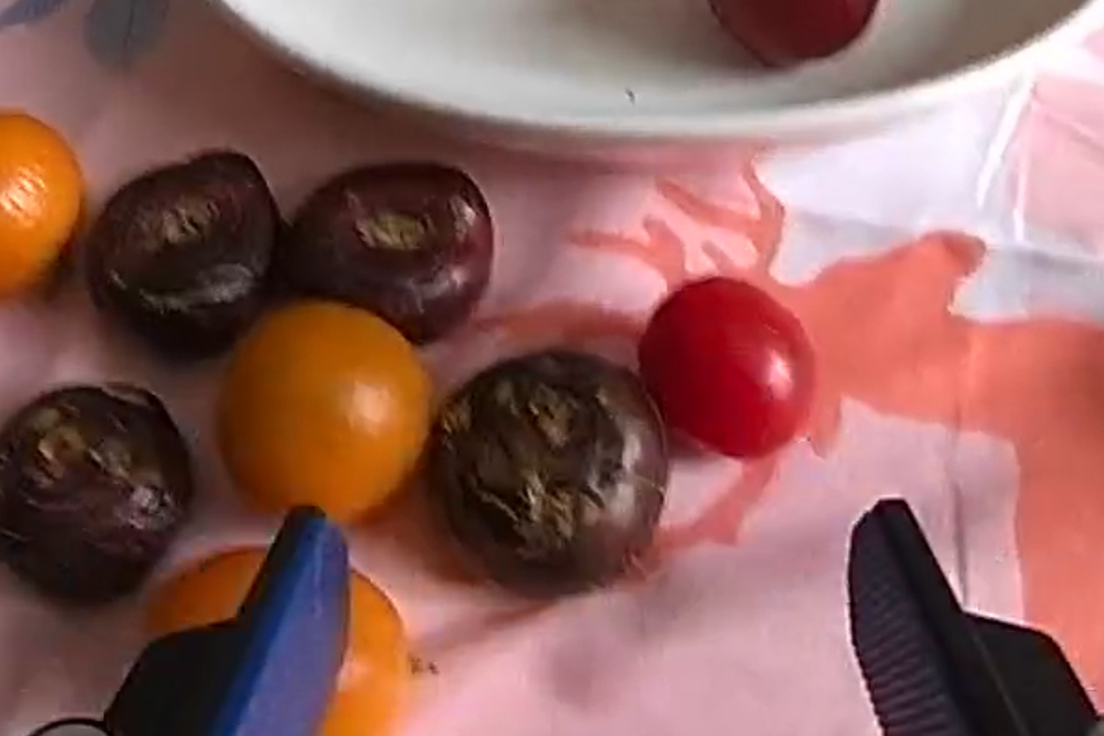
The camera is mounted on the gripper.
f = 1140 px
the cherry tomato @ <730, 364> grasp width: 30 mm.
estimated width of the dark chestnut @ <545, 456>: 38 mm.
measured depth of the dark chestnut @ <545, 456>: 175 mm.
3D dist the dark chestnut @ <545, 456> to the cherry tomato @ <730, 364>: 34 mm.
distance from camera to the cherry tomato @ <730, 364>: 184 mm.
